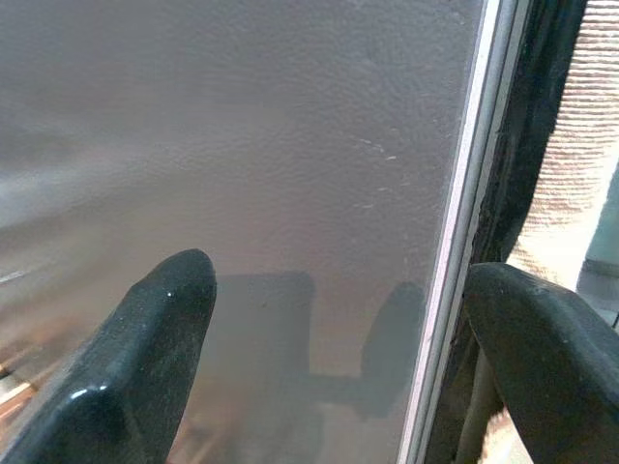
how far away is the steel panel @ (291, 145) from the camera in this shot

around 15.4 centimeters

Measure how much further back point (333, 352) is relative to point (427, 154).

around 5.9 centimeters

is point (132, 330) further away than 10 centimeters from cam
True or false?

false

